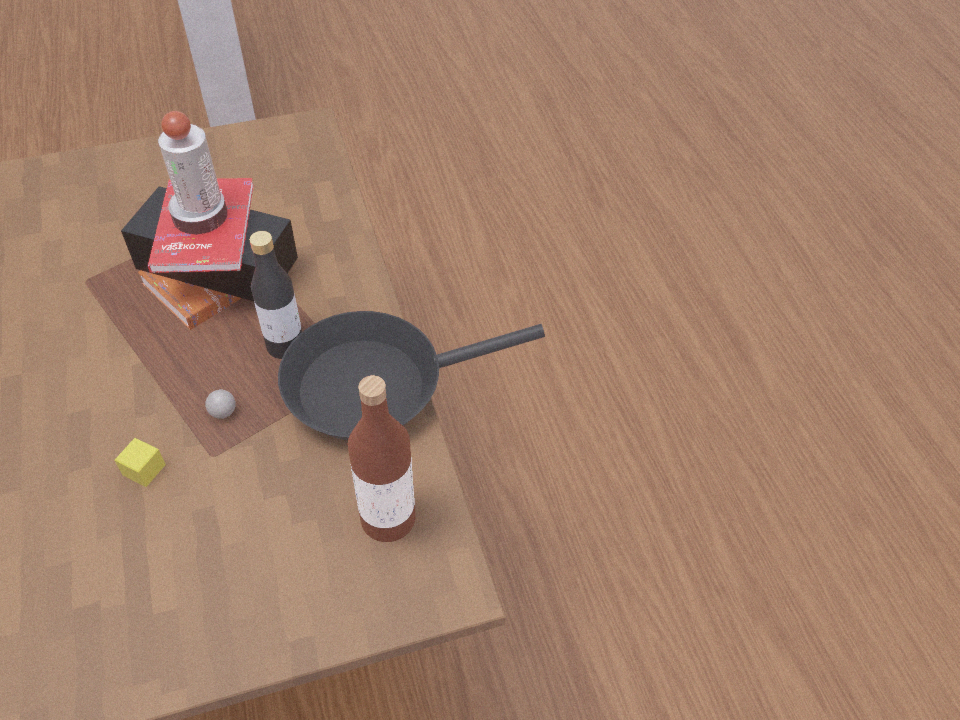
Between the can located at (191, 171) and the block located at (140, 462), how far is it, in metres? Leave out the unit. Answer: 0.43
Checking: how far is the bottle located at (381, 467) from the pan located at (365, 350), in metres? Leave out the unit. Answer: 0.38
Okay, the bottle located at (381, 467) versus the block located at (140, 462): which one's closer to the camera? Answer: bottle
Tell me which of the spot at pixel (244, 608) and the pan located at (365, 350) sits nearer to the lens. Answer: spot at pixel (244, 608)
